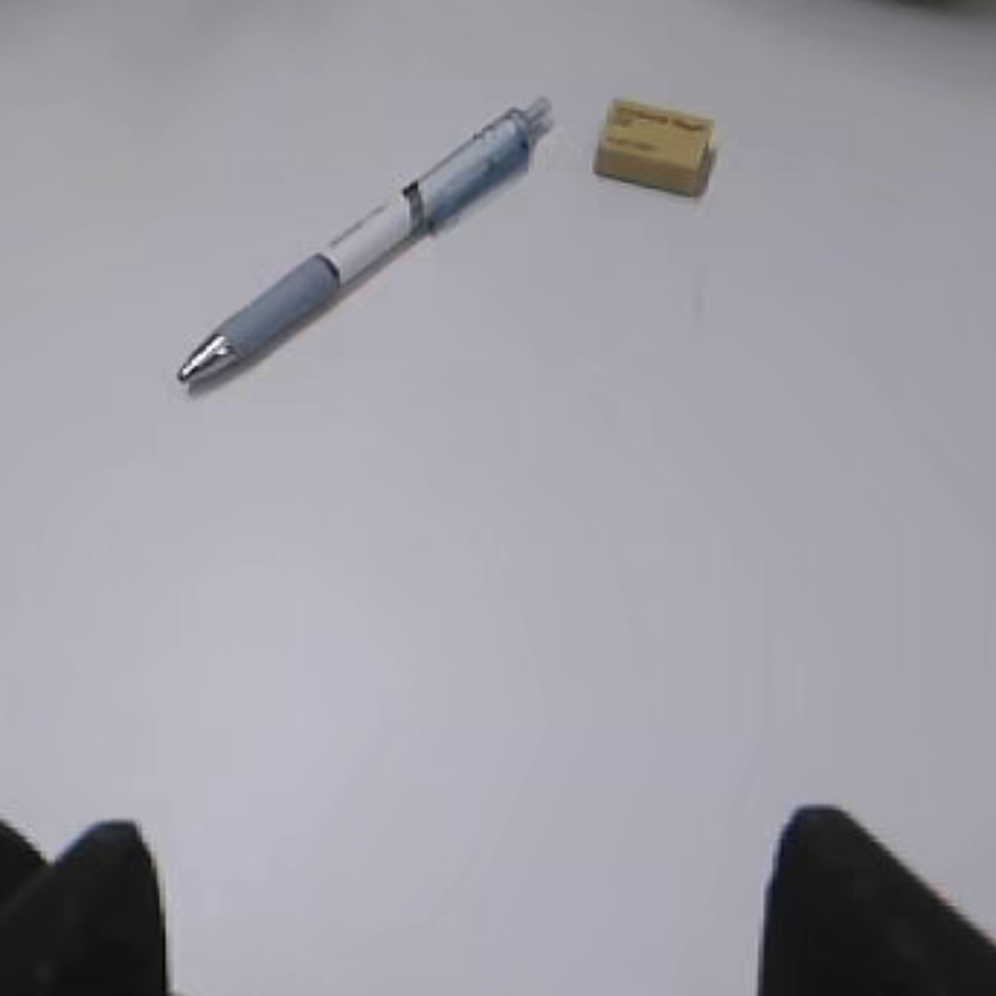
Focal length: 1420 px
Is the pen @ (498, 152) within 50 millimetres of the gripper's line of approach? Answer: Yes
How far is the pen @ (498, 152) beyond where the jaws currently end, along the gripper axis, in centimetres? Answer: 34.7 centimetres
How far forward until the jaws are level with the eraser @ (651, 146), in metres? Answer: 0.345 metres
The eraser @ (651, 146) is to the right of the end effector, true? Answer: Yes
